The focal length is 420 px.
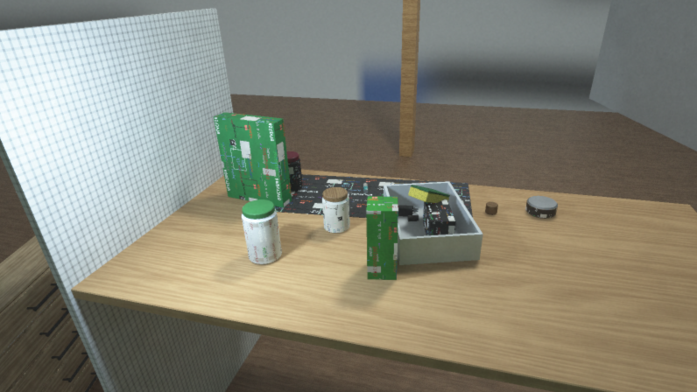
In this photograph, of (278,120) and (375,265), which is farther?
(278,120)

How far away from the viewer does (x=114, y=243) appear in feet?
3.597

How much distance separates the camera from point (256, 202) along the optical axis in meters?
1.031

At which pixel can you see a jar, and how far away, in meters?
[335, 210], 1.123 meters

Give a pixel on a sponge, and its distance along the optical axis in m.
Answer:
(427, 194), 1.106 m

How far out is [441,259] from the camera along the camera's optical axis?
1.019 metres

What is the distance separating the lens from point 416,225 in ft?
3.865

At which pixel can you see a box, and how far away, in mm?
[382, 237], 921 mm

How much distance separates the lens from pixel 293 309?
89.7 centimetres

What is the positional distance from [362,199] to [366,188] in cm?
5.7

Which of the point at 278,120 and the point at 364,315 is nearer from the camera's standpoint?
the point at 364,315

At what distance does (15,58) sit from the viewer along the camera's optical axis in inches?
32.47

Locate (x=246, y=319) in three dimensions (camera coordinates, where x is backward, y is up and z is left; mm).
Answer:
(-875, -257, 210)

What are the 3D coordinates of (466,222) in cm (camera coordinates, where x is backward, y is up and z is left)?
(-109.3, -7.0, -31.0)

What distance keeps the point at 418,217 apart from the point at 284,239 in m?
0.382

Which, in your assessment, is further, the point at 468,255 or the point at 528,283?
the point at 468,255

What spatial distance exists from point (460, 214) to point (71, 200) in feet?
3.112

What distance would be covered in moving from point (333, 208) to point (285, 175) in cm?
24.2

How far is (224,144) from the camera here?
50.87 inches

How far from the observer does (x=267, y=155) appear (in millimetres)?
1241
